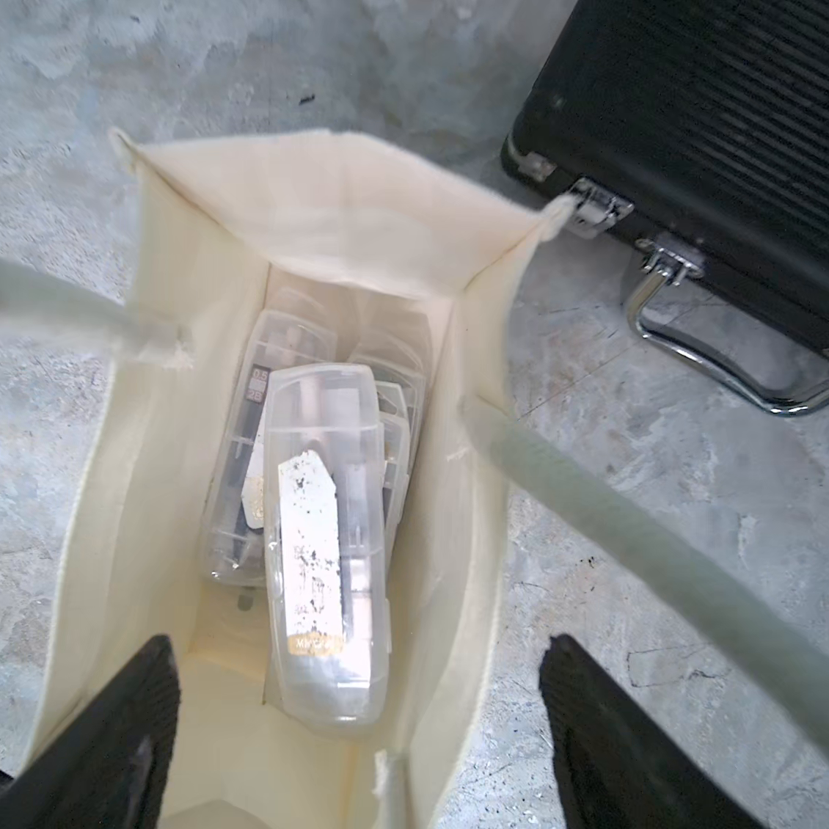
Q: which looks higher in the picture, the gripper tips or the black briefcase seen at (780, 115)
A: the black briefcase seen at (780, 115)
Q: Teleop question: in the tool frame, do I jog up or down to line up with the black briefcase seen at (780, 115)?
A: up
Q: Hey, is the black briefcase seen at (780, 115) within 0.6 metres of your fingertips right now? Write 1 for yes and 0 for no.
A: 1
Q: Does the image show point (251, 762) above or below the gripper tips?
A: below
